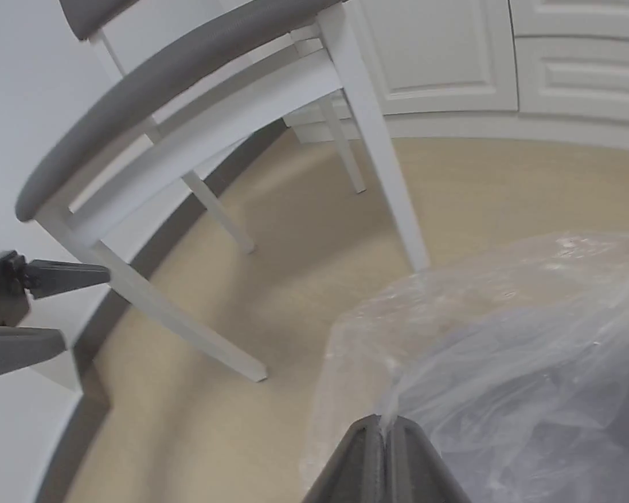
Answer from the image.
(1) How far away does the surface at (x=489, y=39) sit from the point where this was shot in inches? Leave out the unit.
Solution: 18.5
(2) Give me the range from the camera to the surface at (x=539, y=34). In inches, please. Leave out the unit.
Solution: 15.4
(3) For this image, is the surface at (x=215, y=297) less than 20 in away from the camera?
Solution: No
